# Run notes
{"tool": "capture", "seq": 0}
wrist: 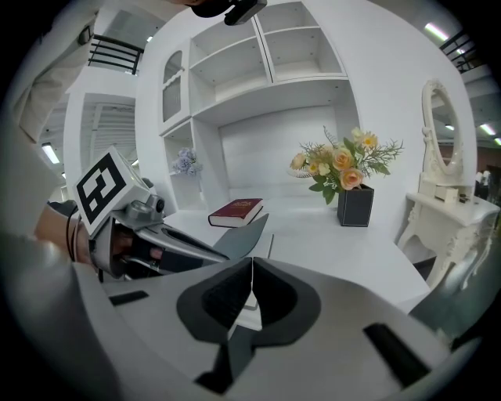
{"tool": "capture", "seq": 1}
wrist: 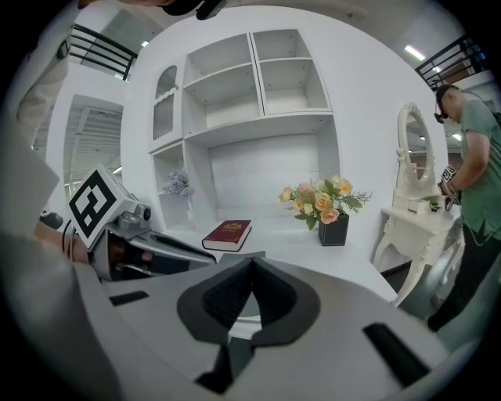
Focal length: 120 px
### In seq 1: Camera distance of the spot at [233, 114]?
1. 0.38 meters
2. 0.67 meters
2.

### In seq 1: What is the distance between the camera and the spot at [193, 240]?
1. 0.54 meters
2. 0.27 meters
1.

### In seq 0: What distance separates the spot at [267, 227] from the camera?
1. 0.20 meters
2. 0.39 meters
2.

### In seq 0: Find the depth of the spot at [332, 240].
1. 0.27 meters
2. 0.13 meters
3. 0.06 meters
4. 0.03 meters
1.

